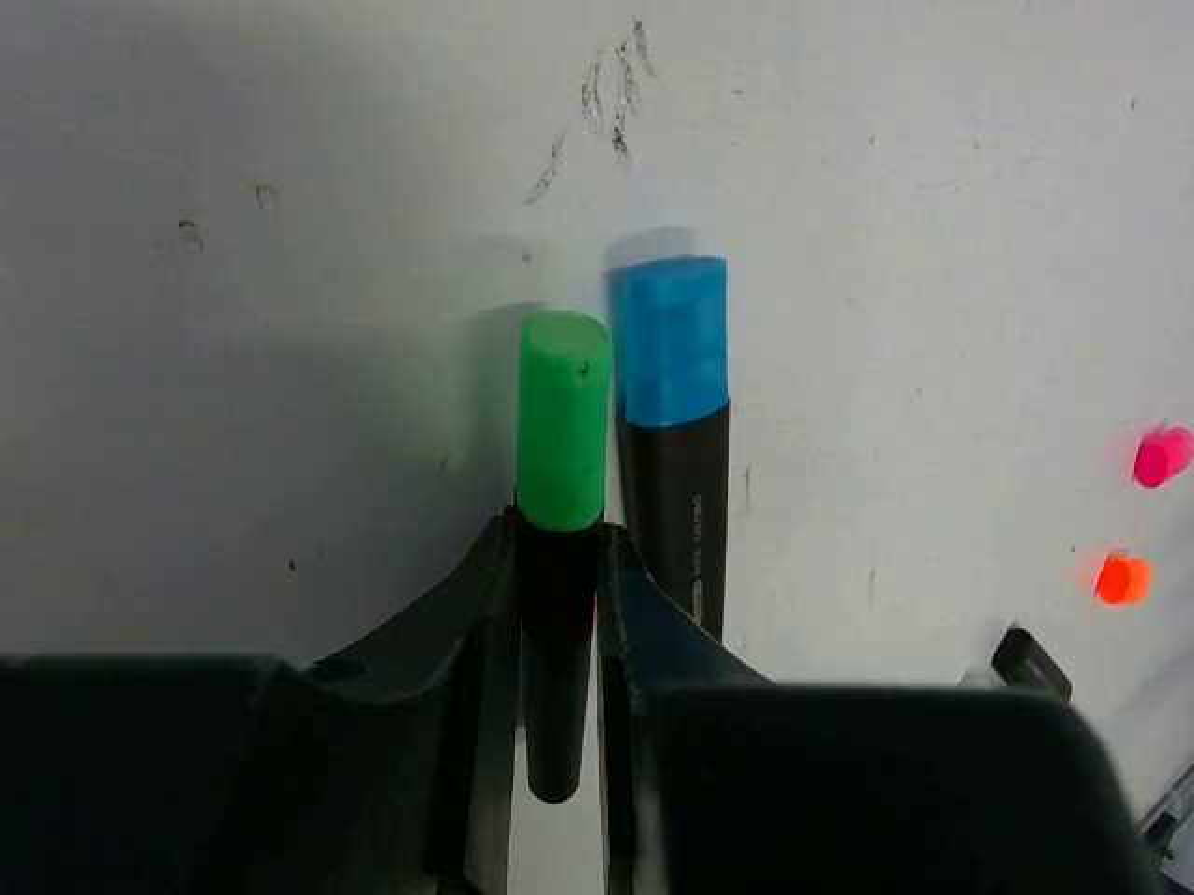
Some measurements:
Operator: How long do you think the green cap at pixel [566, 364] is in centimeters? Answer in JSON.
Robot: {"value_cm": 3.8}
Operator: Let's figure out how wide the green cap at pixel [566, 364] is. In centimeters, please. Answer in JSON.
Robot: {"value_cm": 1.5}
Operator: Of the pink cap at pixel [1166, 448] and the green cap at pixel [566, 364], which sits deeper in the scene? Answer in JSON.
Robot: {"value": "pink cap"}
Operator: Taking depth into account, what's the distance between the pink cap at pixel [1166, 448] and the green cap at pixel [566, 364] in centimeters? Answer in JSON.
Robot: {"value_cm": 40.0}
